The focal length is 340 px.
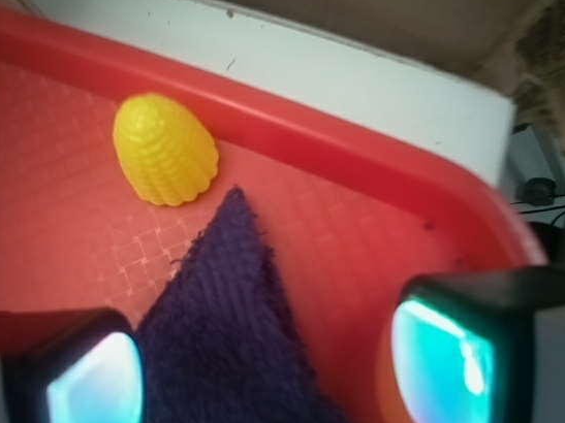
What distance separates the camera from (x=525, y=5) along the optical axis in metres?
0.110

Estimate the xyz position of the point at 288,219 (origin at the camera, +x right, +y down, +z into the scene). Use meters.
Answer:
(0.002, 0.003, 0.123)

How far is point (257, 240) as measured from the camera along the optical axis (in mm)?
109

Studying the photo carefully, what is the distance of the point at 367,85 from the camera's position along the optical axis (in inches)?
5.44

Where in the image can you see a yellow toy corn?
(164, 151)

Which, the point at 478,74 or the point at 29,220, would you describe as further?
the point at 478,74

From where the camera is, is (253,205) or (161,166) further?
(253,205)

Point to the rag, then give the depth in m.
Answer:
[227, 347], 0.100 m

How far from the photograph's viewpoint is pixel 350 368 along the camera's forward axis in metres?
0.113

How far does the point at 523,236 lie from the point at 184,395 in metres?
0.115

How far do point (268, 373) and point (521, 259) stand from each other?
8.6 centimetres

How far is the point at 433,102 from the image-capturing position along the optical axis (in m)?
0.137

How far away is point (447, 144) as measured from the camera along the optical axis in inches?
5.27

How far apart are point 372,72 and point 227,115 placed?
65 millimetres

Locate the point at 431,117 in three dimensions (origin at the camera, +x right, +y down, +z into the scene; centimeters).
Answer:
(6.0, -3.8, 13.6)

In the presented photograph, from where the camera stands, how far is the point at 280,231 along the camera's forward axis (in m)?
0.122

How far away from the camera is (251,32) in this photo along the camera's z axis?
0.143 metres

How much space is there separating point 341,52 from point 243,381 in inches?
5.09

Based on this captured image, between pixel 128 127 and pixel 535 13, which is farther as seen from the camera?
pixel 535 13
